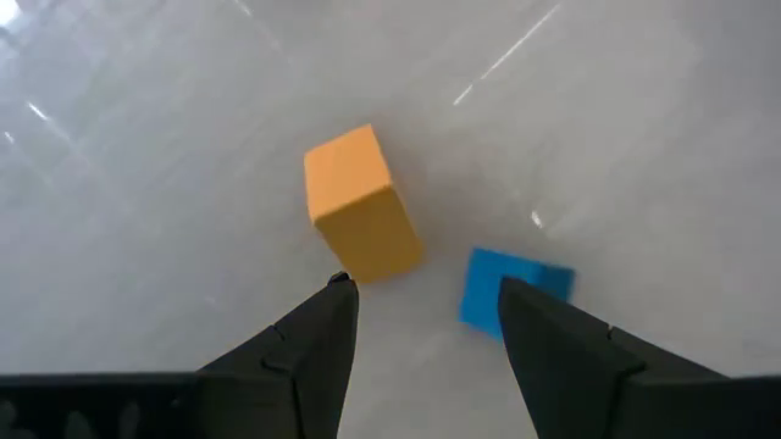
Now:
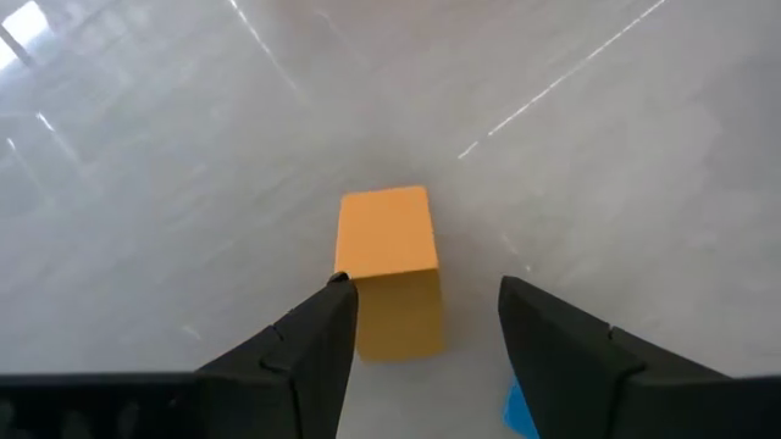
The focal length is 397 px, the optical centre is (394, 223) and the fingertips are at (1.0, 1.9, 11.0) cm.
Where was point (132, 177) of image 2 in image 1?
[120, 147]
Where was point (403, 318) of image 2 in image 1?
[372, 237]
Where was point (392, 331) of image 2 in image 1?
[365, 249]
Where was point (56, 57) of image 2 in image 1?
[36, 37]
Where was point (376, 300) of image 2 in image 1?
[345, 223]
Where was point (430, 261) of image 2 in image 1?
[383, 180]
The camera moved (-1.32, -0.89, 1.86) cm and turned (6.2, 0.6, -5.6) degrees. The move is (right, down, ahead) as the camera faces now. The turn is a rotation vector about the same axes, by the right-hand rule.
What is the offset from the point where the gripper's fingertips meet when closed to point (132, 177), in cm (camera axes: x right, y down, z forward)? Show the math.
Same point in image 1: (120, 147)
Lens distortion: small, but the parallax is too slight for a reliable depth
Depth ≈ 14.7 cm
Right of the camera = (x - centre x) × depth / focal length = (132 - 394) × 14.7 / 397 = -9.7 cm
Down from the camera = (y - centre y) × depth / focal length = (177 - 223) × 14.7 / 397 = -1.7 cm
From the fingertips = (right, down, depth) - fingertips = (-9.7, -1.7, 14.7) - (1.0, 1.9, 11.0) = (-10.7, -3.6, 3.7) cm
Between the fingers? no
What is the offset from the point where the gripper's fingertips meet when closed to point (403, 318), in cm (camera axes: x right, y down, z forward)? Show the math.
Same point in image 1: (372, 237)
Lens distortion: small
Without the rotation = (372, 237) rotated by (-6.2, -0.6, 5.6) degrees = (364, 278)
Parallax in y = 278 - 318 = -40 px
Pixels from centre = 278 - 223 = 55 px
Depth = (focal length × move down - pixels from centre × move ahead) / parallax = (397 × (-0.89) - 55 × 1.86) / (-40) = (-353.33 - 102.3) / (-40) = -455.63 / (-40) = 11.4 cm
Right of the camera = (x - centre x) × depth / focal length = (403 - 394) × 11.4 / 397 = 0.3 cm
Down from the camera = (y - centre y) × depth / focal length = (318 - 223) × 11.4 / 397 = 2.7 cm
From the fingertips = (right, down, depth) - fingertips = (0.3, 2.7, 11.4) - (1.0, 1.9, 11.0) = (-0.7, 0.8, 0.4) cm
Between the fingers? yes
